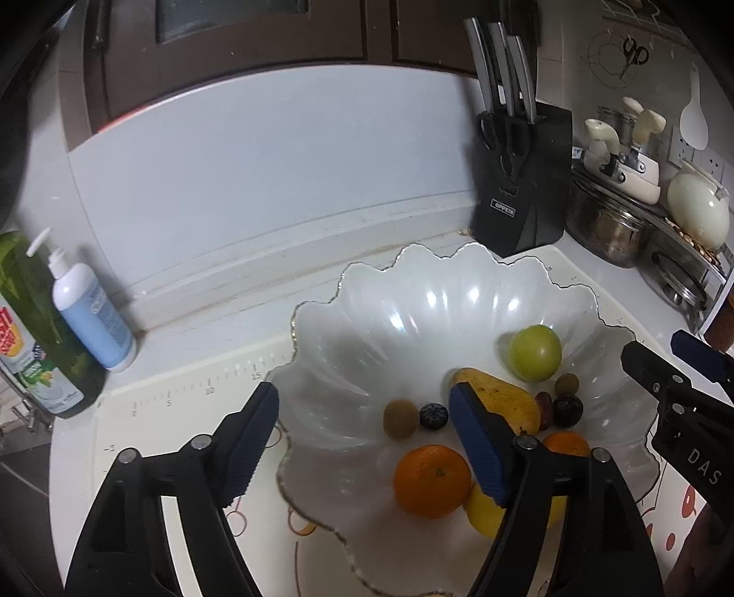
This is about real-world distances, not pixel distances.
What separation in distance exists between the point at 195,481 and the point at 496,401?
0.571 feet

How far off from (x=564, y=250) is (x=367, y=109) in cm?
39.0

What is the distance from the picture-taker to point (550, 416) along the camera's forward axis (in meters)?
0.174

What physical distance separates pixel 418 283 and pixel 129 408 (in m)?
0.324

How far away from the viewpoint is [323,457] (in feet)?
0.497

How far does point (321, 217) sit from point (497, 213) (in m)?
0.242

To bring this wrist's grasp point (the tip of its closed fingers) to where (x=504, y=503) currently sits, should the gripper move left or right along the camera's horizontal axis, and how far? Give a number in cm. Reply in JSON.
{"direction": "right", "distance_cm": 4.0}

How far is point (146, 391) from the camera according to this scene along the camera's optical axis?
0.734ft

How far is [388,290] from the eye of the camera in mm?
243

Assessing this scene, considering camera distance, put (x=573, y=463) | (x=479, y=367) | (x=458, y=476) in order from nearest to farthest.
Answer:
(x=573, y=463)
(x=458, y=476)
(x=479, y=367)

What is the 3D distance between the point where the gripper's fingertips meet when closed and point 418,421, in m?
0.081

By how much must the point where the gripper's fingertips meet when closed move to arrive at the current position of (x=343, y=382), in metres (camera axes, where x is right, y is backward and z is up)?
(-0.015, -0.080, -0.019)

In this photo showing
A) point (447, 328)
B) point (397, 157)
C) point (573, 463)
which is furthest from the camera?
point (397, 157)

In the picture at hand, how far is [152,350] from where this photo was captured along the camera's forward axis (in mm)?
265

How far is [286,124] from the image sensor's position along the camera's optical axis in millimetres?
240

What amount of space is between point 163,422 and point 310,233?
27.0 centimetres

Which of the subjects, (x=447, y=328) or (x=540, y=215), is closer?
(x=447, y=328)

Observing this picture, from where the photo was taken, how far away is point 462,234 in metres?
0.415

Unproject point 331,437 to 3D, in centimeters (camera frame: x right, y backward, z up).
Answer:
(-2.1, -17.4, -8.3)

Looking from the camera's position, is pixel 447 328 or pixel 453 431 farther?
pixel 447 328

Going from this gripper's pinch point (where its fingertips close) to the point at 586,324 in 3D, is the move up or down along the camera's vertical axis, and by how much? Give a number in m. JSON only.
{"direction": "up", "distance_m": 0.023}

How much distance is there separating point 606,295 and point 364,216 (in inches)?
14.83

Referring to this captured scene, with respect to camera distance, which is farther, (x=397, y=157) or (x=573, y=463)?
(x=397, y=157)

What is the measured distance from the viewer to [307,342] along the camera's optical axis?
0.640 ft

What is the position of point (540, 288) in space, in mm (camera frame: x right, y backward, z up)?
(172, -235, 23)

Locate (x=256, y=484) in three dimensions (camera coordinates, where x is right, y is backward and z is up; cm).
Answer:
(-7.9, -17.0, -12.8)

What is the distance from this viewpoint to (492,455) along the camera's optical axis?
71 mm
